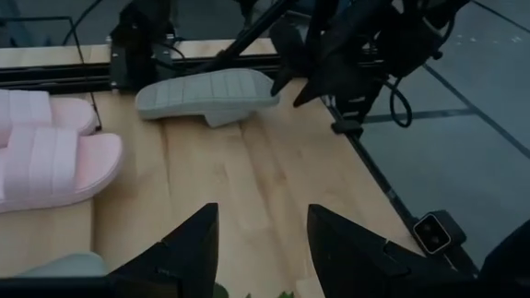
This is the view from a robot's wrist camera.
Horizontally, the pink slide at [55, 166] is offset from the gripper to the left.
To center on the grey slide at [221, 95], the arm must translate left.
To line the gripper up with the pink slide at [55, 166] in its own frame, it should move 22.4 centimetres to the left and 6.1 centimetres down.
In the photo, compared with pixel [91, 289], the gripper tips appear higher.
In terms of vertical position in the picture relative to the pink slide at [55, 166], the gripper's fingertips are further down.
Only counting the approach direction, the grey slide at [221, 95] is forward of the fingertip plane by 42.6 centimetres.
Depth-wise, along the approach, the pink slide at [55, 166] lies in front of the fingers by 23.1 centimetres.
